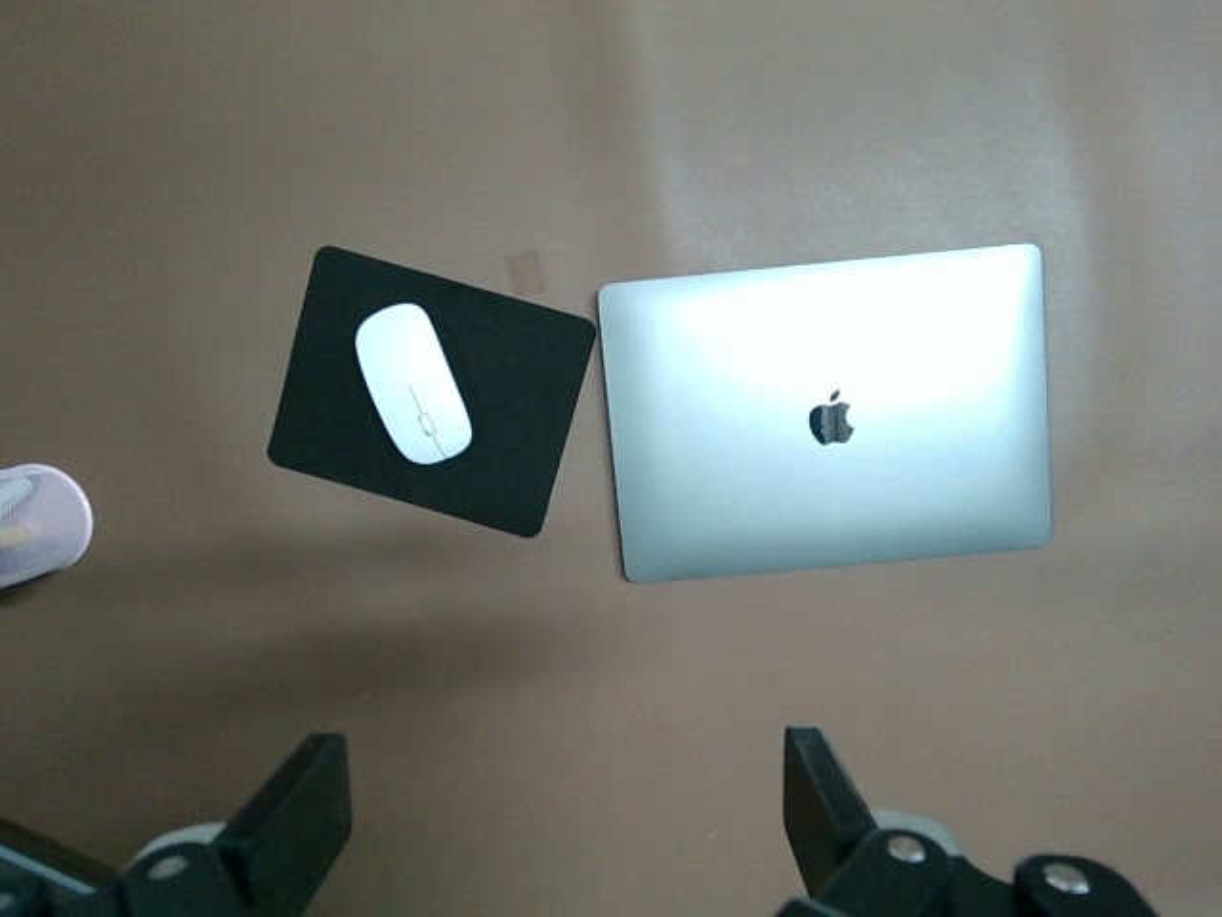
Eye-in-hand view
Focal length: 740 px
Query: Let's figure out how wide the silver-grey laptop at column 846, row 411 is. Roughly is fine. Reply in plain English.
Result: Around 8 inches, I'd say.
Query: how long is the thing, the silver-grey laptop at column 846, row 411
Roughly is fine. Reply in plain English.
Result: It's about 12 inches long.
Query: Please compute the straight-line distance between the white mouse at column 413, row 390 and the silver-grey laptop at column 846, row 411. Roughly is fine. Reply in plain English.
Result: Somewhere around 12 inches.
